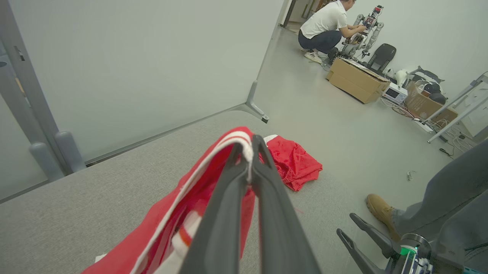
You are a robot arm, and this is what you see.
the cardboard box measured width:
1 ft
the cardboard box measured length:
2 ft
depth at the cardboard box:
7 ft
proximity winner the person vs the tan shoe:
The tan shoe
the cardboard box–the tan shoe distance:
6 ft
